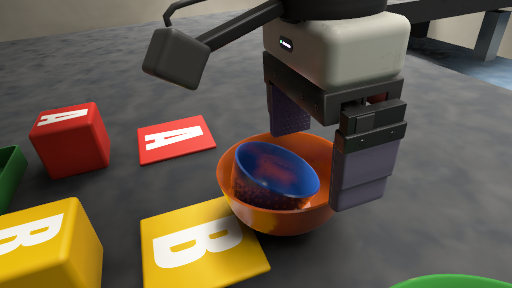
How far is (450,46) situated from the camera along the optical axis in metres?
1.727

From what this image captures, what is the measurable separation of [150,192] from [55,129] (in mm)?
128

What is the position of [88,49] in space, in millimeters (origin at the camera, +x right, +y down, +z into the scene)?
(-497, -280, 917)

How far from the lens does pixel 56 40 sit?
1052 millimetres

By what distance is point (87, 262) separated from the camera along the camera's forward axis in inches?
9.09

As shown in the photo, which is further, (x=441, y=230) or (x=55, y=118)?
(x=55, y=118)

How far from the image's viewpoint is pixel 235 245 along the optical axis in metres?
0.270

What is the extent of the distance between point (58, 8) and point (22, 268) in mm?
4303

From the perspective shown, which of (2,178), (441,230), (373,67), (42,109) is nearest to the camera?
(373,67)

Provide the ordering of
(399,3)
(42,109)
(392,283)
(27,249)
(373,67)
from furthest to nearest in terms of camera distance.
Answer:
1. (399,3)
2. (42,109)
3. (392,283)
4. (27,249)
5. (373,67)

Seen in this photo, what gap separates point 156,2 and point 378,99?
14.047 feet

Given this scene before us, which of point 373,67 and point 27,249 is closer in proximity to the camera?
point 373,67

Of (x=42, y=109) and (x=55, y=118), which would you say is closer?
(x=55, y=118)

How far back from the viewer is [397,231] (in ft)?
0.912

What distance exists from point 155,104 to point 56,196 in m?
0.241

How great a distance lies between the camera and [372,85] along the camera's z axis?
0.567 ft

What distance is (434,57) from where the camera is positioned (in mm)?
1594

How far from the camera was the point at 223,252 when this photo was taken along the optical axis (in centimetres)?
26.4

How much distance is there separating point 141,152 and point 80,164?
0.234 ft

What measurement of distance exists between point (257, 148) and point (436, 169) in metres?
0.208

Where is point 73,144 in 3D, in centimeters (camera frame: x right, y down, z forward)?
(-21.3, 0.1, 36.1)

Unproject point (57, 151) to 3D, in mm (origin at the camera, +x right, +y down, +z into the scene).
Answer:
(-230, 9, 358)

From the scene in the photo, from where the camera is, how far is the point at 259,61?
713 mm
